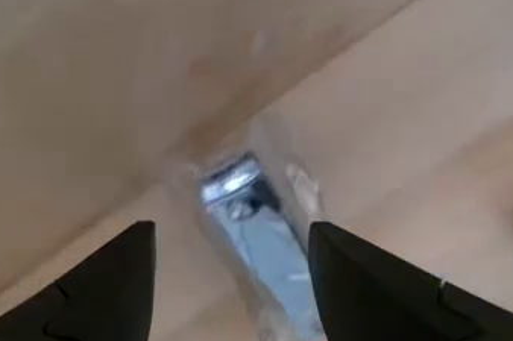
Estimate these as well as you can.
(1) The nail clipper at (x=263, y=262): lateral and vertical shift needed to align the TCP? Reply in plain English.
Solution: Aiming the tool tip at the nail clipper at (x=263, y=262) without moving forward requires 1.0 centimeters to the right and 1.7 centimeters down.
(2) camera to the nail clipper at (x=263, y=262) distance pls
Reply in plain English.
Solution: The photo places the nail clipper at (x=263, y=262) at a depth of 13.5 centimeters.
